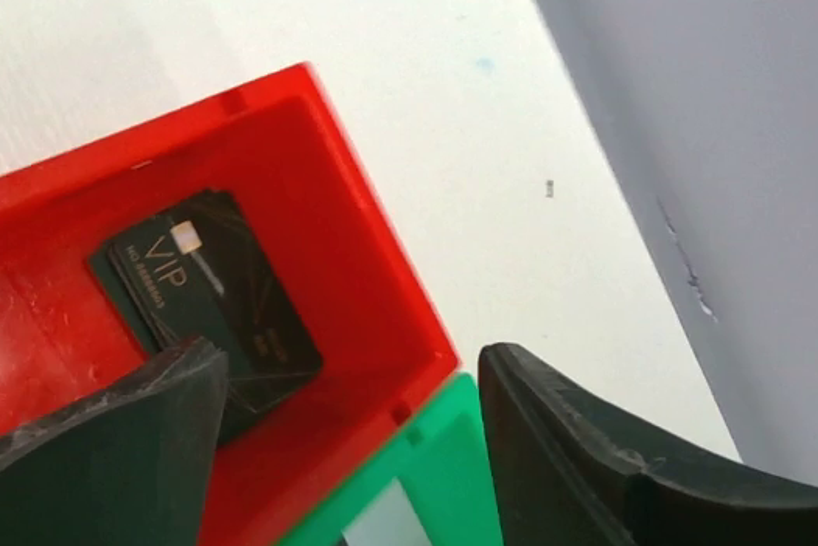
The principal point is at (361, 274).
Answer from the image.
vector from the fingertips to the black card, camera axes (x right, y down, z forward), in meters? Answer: (-0.055, -0.008, 0.106)
